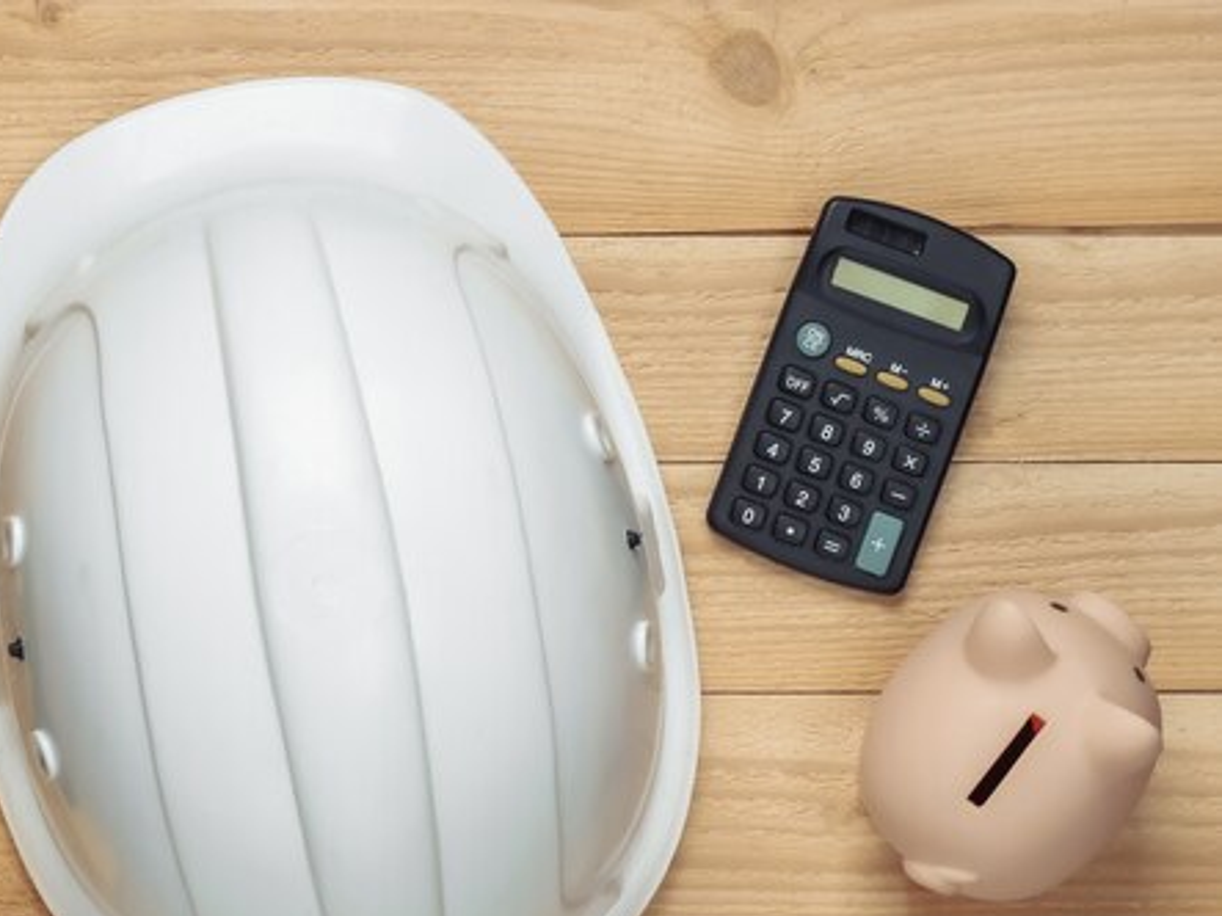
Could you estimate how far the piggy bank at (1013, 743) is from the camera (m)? It's roughly 0.852 meters from the lens.
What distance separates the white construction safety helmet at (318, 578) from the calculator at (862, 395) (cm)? I'd say 20.3 centimeters.
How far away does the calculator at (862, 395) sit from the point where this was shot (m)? About 0.927 meters from the camera.
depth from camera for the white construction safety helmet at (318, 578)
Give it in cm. Around 82.0 centimeters.
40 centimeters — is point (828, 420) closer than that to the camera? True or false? False
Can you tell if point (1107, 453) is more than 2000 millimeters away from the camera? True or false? False
